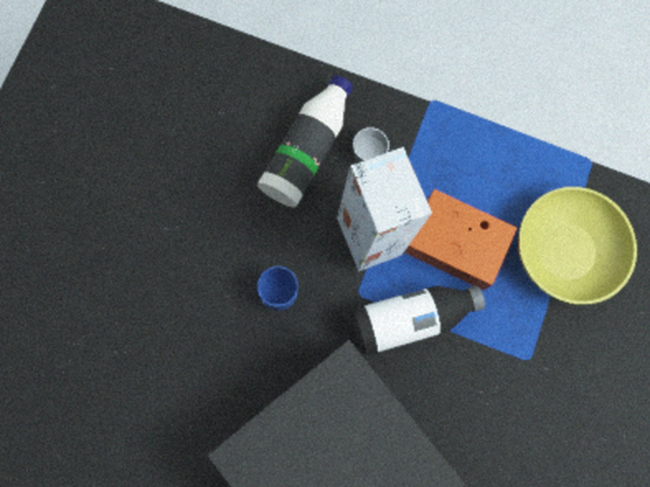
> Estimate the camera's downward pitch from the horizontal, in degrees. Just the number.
77
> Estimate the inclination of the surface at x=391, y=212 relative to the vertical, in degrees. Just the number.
90
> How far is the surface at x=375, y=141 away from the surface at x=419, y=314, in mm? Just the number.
239
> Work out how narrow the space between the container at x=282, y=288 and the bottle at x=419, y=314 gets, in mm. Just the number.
68
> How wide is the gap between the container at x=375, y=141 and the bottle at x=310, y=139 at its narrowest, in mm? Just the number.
21
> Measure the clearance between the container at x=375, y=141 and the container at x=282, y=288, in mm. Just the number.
169
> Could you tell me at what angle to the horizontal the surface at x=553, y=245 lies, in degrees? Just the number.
0
